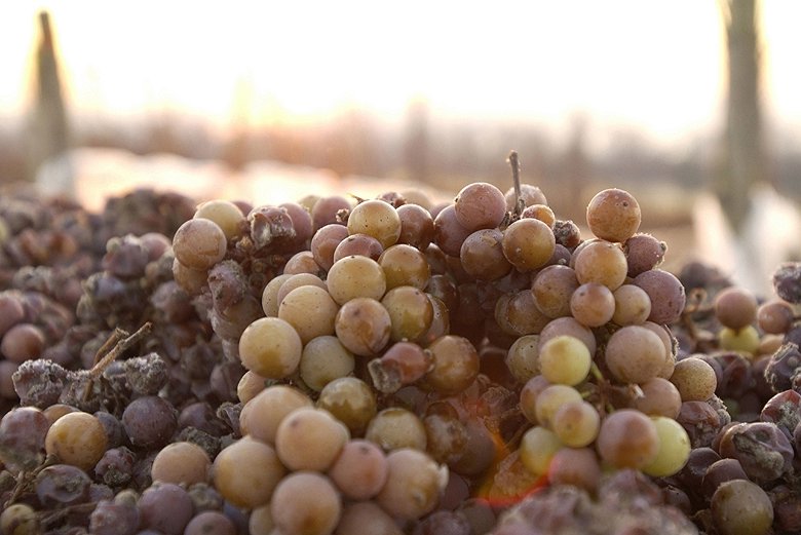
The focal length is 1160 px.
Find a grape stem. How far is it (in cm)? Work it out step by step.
Position in the image: (113, 352)
Edges: (83, 399), (147, 321)
Size in pixels = √((147 − 83)² + (399 − 321)²) = 101 px
Physical size ≈ 2.5 cm
Distance from the camera = focal length × physical size / size in pixels = 1160 × 2.5 / 101 = 28.7 cm
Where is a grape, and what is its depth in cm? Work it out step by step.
Position in the image: (758, 450)
Edges: (723, 433), (791, 465)
Size in pixels = √((791 − 723)² + (465 − 433)²) = 75 px
Physical size ≈ 1.6 cm
Distance from the camera = focal length × physical size / size in pixels = 1160 × 1.6 / 75 = 24.7 cm
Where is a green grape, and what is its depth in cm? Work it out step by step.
Position in the image: (270, 348)
Edges: (243, 332), (298, 364)
Size in pixels = √((298 − 243)² + (364 − 332)²) = 64 px
Physical size ≈ 1.3 cm
Distance from the camera = focal length × physical size / size in pixels = 1160 × 1.3 / 64 = 23.6 cm
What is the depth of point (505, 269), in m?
0.260
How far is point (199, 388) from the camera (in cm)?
29.6
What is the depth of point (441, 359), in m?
0.242
